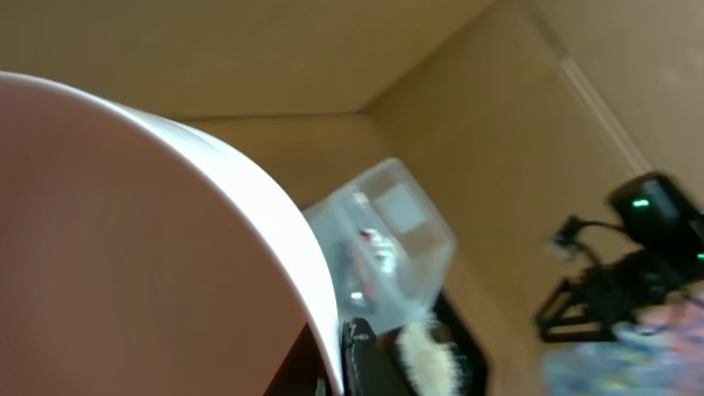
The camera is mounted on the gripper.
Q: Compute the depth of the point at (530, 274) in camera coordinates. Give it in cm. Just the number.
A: 113.2
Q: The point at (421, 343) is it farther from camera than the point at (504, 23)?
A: no
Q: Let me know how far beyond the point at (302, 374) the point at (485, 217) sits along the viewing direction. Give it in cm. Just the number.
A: 107.4
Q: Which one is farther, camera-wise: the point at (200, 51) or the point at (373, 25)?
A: point at (373, 25)
